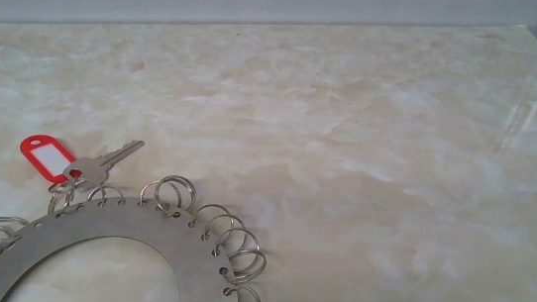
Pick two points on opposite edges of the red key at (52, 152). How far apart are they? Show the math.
True size ≈ 2.5 cm
Edge pixels: (36, 169), (62, 143)
Size in pixels = √((62 − 36)² + (169 − 143)²) = 37 px
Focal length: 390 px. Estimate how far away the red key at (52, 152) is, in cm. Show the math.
Depth = focal length × true size / size in pixels = 390 × 2.5 / 37 = 26.4 cm
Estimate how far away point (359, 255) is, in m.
0.21
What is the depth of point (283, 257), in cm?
20.5
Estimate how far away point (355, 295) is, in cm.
19.1
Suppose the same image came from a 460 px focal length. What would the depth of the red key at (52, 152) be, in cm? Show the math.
Depth = focal length × true size / size in pixels = 460 × 2.5 / 37 = 31.1 cm
